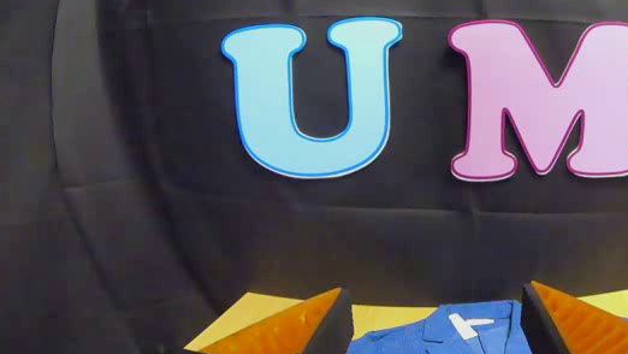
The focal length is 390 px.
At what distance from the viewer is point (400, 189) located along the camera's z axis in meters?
0.668

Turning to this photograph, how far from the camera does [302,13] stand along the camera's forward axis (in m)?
0.622

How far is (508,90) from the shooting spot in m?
0.550

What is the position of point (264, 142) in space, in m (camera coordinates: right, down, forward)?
(-0.095, -0.070, 0.715)

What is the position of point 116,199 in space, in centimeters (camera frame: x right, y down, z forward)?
(-48.1, 7.5, 83.7)

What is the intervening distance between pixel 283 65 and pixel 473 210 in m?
0.449

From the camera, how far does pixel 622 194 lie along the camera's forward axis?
0.549 m

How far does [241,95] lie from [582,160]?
63.7cm

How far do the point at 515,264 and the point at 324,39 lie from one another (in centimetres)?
59.8

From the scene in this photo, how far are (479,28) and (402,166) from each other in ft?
0.981

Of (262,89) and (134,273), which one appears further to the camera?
(134,273)

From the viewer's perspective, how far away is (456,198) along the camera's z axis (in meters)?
0.643

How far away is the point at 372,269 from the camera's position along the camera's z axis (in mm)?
744

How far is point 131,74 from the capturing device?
769 mm

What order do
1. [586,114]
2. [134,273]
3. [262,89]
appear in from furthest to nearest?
1. [134,273]
2. [262,89]
3. [586,114]

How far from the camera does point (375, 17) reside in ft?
1.925

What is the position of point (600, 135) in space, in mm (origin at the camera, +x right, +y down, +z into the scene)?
(487, -69, 522)

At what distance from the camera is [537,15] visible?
494 millimetres

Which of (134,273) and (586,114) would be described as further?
(134,273)

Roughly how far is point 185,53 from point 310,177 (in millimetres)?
375

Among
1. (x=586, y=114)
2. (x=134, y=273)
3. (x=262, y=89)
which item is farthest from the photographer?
(x=134, y=273)

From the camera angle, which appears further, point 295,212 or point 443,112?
point 295,212

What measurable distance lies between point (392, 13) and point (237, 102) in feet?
1.104
